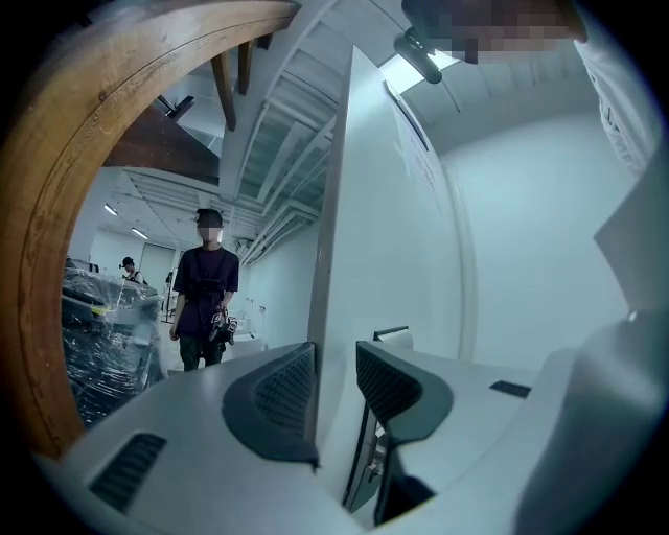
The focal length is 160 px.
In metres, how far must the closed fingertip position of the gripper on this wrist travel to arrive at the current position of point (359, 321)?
0.02

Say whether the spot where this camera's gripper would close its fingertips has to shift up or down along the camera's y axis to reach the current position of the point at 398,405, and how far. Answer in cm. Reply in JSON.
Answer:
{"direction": "down", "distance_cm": 1.9}

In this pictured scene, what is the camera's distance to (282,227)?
2.43 metres

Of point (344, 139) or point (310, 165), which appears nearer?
point (344, 139)

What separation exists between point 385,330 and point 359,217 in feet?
0.37

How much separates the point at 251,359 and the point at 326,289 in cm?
6.2

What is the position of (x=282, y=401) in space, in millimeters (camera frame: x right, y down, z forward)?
(-29, 76, 71)

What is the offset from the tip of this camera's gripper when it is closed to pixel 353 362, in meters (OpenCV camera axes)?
(0.007, 0.021, 0.003)

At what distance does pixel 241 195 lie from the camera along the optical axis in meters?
1.84

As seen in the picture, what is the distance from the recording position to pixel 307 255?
2.46 meters

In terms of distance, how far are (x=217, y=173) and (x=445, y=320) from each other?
2134mm

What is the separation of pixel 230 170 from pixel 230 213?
1.30 meters

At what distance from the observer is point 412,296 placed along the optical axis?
193 millimetres

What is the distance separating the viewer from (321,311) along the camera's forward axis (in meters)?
0.10

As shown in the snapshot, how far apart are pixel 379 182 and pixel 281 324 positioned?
298.5 centimetres

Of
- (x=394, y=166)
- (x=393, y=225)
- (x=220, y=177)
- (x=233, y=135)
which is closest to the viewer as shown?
(x=393, y=225)

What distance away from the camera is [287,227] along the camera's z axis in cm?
257.2

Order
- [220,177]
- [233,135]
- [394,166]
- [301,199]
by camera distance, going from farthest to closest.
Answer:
[301,199] > [220,177] > [233,135] > [394,166]

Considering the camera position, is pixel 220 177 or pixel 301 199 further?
pixel 301 199

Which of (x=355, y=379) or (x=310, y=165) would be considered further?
(x=310, y=165)

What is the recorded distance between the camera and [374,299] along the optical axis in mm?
136

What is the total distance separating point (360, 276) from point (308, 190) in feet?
6.98

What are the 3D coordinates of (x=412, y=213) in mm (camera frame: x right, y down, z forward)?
(122, -85, 227)

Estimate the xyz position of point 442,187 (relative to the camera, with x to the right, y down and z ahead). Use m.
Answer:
(0.470, -0.349, 0.568)

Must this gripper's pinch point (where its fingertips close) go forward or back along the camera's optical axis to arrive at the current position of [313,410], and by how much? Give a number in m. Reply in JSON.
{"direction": "back", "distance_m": 0.024}

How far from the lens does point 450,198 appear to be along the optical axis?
0.76 meters

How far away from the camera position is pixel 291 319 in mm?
2532
